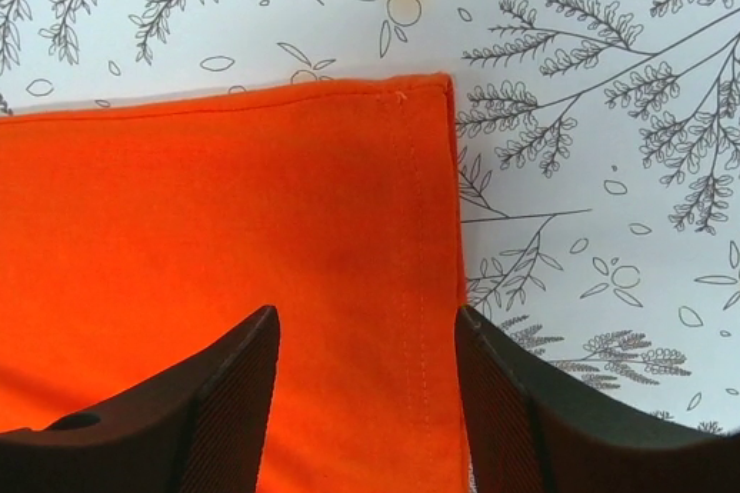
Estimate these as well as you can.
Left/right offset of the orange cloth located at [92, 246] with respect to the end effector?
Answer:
left 10.2 cm
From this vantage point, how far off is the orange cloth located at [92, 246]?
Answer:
20.7 cm
